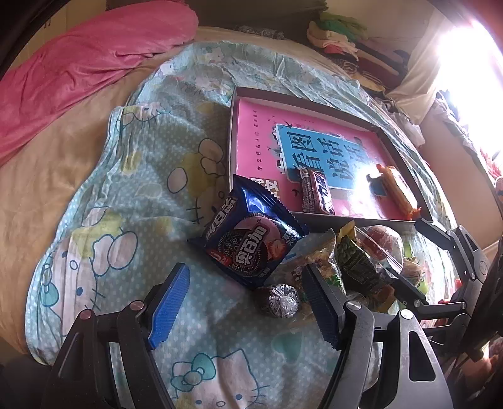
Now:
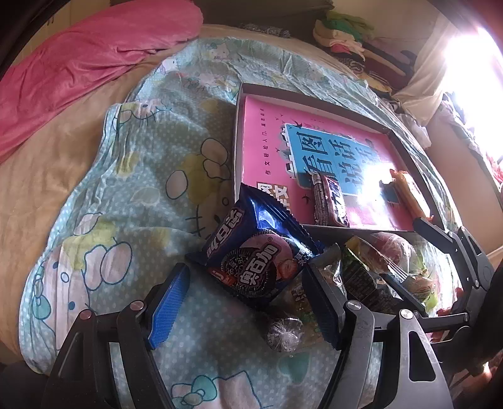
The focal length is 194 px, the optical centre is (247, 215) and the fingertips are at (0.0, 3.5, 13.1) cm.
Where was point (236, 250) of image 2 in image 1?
[231, 231]
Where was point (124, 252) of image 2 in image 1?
[130, 240]
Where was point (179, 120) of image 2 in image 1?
[178, 122]
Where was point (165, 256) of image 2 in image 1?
[168, 241]
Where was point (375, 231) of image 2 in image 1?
[365, 221]
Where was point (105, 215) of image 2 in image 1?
[112, 207]
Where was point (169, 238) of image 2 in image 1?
[171, 226]
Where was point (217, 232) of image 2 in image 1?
[214, 218]
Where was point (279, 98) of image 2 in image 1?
[271, 100]
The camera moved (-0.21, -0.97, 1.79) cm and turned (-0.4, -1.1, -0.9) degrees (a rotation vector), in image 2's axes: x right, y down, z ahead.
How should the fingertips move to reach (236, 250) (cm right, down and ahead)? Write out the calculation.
Same point in image 1: (231, 231)
Lens distortion: small
Corrected for the turn = (231, 231) rotated by (0.4, 1.1, 0.9) degrees = (235, 229)
Shift in y = 229 − 250 = -21 px
Pixels from centre = 229 − 215 = 14 px
Depth = (focal length × move down − pixels from centre × move ahead) ÷ shift = (194 × (-0.97) − 14 × 1.79) ÷ (-21) = (-188.18 − 25.06) ÷ (-21) = -213.24 ÷ (-21) = 10.2 cm
Right of the camera = (x − centre x) × depth ÷ focal length = (236 − 247) × 10.2 ÷ 194 = -0.6 cm
Down from the camera = (y − centre y) × depth ÷ focal length = (250 − 215) × 10.2 ÷ 194 = 1.8 cm
Offset = (right, down, depth) − fingertips = (-0.6, 1.8, 10.2) − (0.0, 3.5, 13.1) = (-0.6, -1.7, -2.9) cm
Between the fingers? no
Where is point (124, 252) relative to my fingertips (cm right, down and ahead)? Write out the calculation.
Same point in image 1: (130, 240)
Lens distortion: too large to triangulate
Depth by eye ≈ 12.1 cm
Right of the camera ≈ -9.1 cm
Down from the camera ≈ 2.7 cm
Offset = (right, down, depth) − fingertips = (-9.1, 2.7, 12.1) − (0.0, 3.5, 13.1) = (-9.1, -0.8, -1.0) cm
Between the fingers? no
